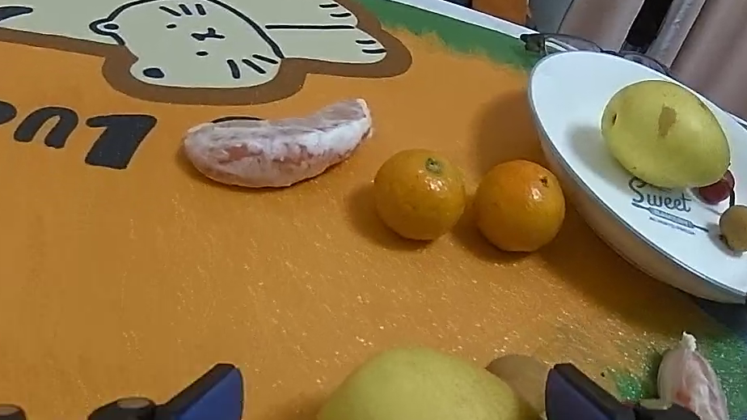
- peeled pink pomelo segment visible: yes
